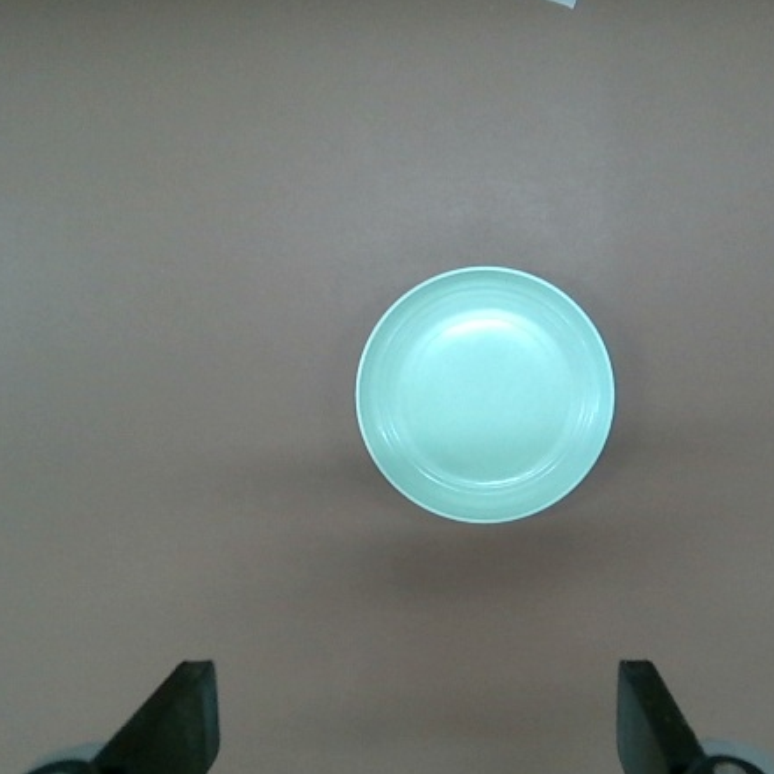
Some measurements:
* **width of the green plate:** 19.5 cm
